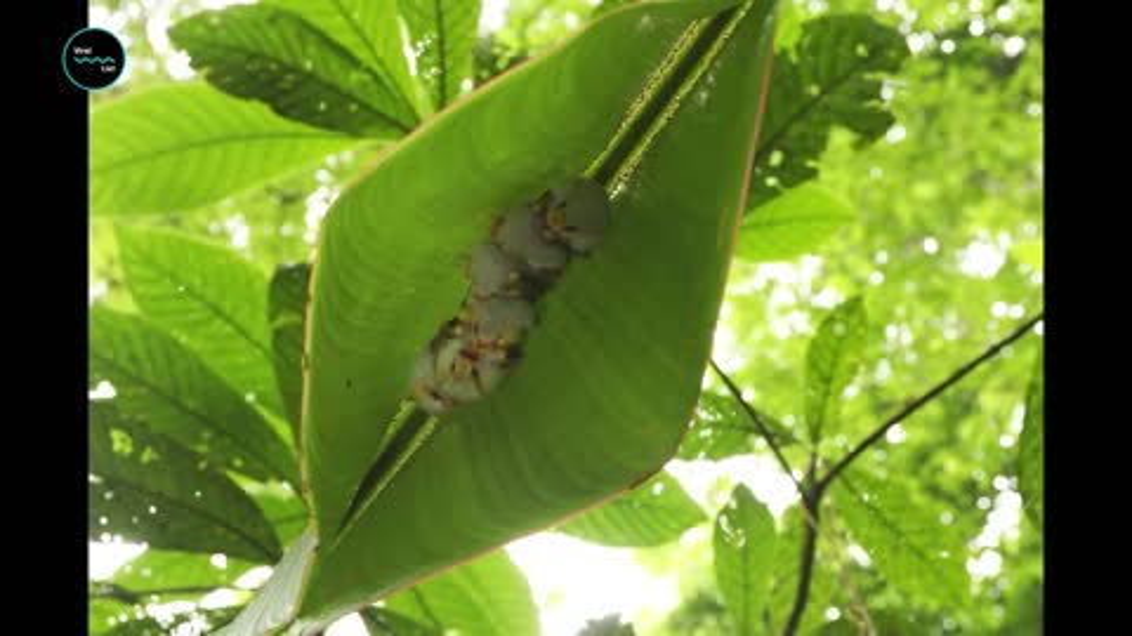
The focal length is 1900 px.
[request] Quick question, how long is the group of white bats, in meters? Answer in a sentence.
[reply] At its longest, the group of white bats measures roughly 0.142 m.
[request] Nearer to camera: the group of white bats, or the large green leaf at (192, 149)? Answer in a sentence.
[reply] Of the group of white bats and the large green leaf at (192, 149), the lower depth value goes to the group of white bats.
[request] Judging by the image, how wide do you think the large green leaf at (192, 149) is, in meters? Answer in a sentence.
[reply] A gripper closing on the large green leaf at (192, 149) needs an opening of about 0.092 m.
